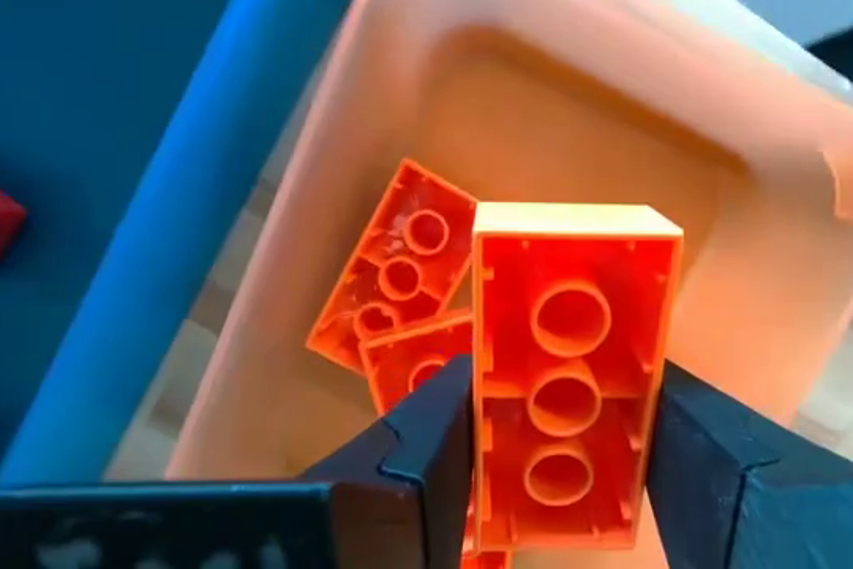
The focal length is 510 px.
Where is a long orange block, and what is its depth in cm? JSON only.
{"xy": [577, 261], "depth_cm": 8.4}
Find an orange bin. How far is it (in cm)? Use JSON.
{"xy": [650, 117], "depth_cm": 16.4}
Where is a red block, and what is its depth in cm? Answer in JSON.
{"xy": [8, 214], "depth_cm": 16.3}
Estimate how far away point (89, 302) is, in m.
0.114
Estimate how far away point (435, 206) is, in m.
0.154
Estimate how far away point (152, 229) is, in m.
0.117
